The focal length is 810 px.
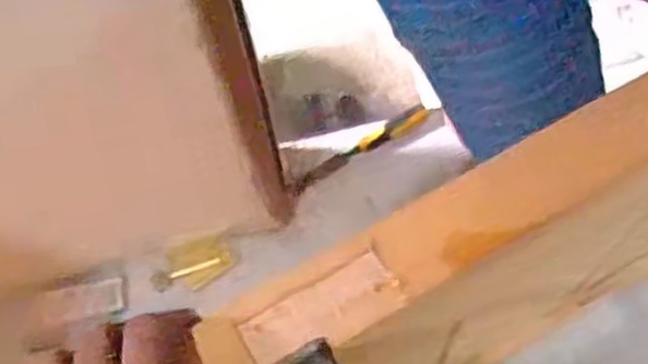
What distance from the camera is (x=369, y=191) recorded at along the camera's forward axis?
1282 millimetres

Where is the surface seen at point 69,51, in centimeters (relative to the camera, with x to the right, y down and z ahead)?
(-35.8, -18.4, 115.1)

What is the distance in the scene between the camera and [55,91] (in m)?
1.159

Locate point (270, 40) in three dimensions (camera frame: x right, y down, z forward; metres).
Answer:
(-0.106, -0.279, 1.594)

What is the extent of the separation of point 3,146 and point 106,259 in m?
0.222

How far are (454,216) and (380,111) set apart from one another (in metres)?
1.102

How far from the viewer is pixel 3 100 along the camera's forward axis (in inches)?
44.52

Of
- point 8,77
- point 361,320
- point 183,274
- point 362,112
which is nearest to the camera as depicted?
point 361,320

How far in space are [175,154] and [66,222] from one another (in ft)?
0.607

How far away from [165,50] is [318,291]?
33.60 inches

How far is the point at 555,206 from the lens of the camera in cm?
41.5

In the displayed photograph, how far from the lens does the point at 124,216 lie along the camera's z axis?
123.7 centimetres

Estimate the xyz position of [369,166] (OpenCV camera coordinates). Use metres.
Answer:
(0.072, -0.025, 1.279)

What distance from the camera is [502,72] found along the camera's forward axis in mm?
652

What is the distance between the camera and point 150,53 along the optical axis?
1.179 meters

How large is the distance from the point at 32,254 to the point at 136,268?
15.0 centimetres

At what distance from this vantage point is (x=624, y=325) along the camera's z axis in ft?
3.668

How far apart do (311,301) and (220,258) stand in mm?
872

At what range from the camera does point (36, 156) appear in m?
1.172

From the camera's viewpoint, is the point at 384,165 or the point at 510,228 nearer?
the point at 510,228

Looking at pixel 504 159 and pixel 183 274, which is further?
pixel 183 274

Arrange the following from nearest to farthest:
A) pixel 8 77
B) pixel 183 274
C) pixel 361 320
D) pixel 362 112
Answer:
pixel 361 320
pixel 8 77
pixel 183 274
pixel 362 112

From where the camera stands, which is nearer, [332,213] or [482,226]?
[482,226]
